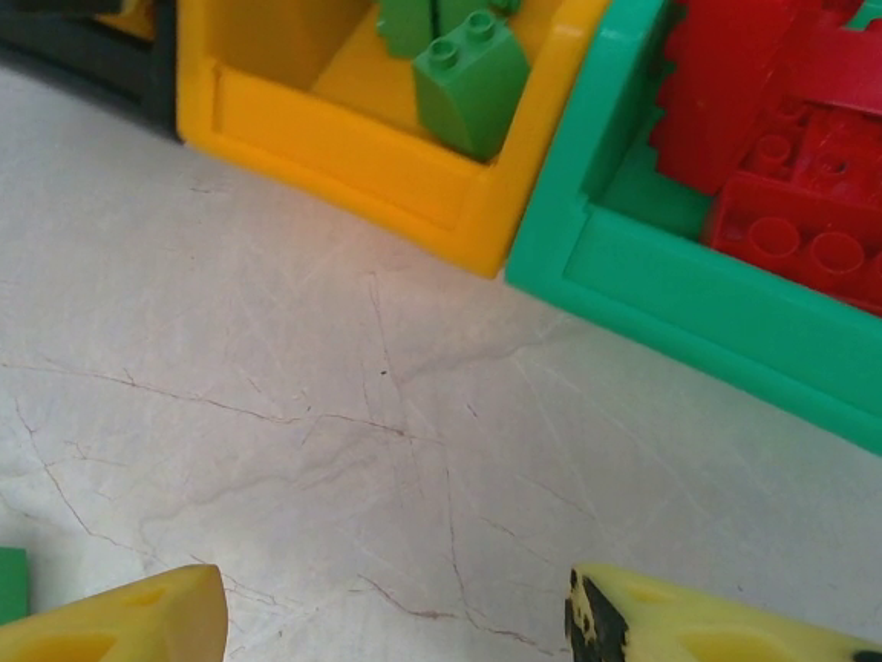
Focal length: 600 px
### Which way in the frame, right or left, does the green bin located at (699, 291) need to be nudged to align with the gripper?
left

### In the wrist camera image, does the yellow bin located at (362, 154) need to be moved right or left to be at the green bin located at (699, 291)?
right

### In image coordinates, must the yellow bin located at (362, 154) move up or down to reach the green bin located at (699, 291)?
down

